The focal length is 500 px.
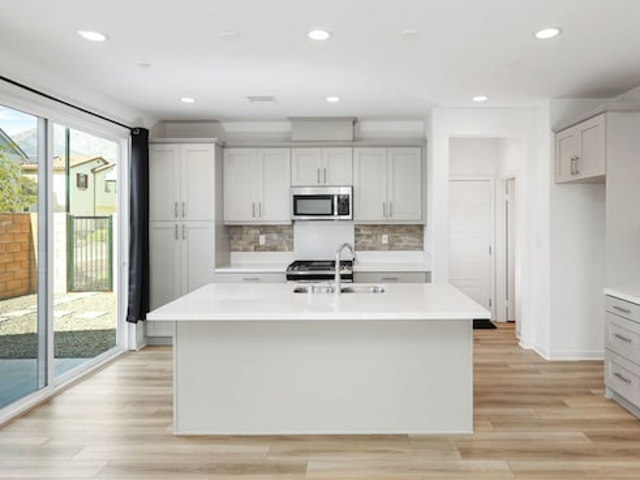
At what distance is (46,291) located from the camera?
4.03 meters

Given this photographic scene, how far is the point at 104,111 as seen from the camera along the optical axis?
4755 millimetres

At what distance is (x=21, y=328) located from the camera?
3.84m

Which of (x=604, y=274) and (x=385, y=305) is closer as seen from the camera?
(x=385, y=305)

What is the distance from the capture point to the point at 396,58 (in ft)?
11.6

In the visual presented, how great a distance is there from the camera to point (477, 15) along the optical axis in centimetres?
275

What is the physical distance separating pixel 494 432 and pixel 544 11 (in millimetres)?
2542

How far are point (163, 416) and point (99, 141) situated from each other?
2774 millimetres

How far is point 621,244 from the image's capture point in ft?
11.9

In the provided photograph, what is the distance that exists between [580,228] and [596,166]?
1.01 meters

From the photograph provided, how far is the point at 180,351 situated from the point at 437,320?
5.36 ft

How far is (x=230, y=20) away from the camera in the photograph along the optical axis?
9.55 ft

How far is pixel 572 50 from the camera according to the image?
10.8 feet

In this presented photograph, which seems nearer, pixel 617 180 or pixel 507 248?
pixel 617 180

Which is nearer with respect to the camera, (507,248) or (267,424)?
(267,424)

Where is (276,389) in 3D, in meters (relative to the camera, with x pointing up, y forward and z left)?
(-0.95, 3.20, 0.27)

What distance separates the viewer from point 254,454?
9.75 ft

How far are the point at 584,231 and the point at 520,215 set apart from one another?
671 mm

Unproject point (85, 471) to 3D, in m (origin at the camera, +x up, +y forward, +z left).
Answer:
(-1.26, 2.84, 1.27)

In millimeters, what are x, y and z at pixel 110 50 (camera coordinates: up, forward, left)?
(1296, 3495, 1427)

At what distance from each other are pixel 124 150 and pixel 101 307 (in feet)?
5.30

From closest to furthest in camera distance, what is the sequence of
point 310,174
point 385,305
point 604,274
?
1. point 385,305
2. point 604,274
3. point 310,174

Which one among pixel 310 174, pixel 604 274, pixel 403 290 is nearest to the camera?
pixel 403 290
